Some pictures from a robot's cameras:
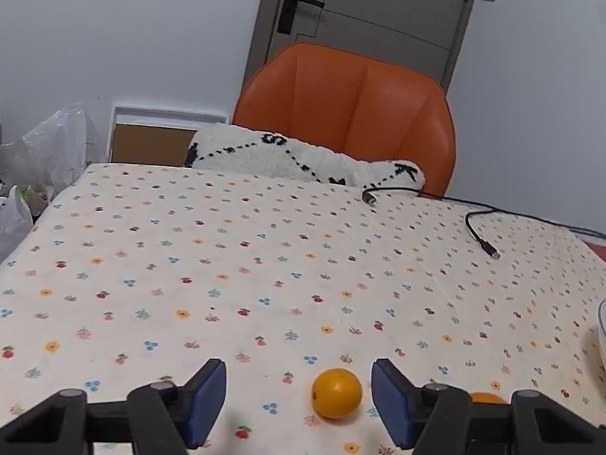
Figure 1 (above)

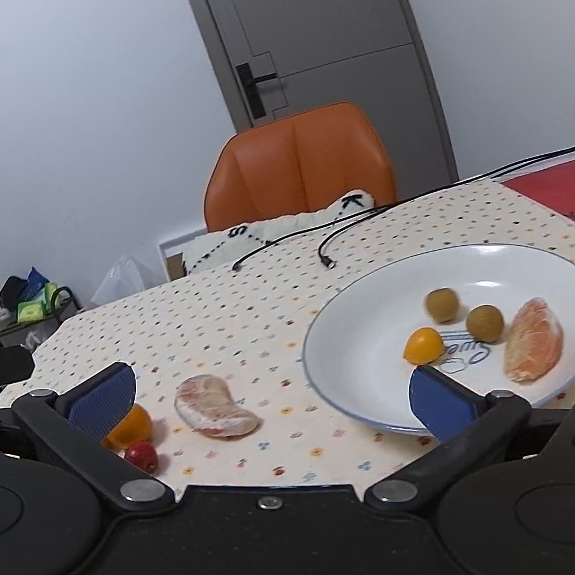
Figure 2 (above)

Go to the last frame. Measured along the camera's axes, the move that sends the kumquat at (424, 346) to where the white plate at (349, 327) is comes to 4.2 centimeters left, 0.6 centimeters up and 5.3 centimeters forward.
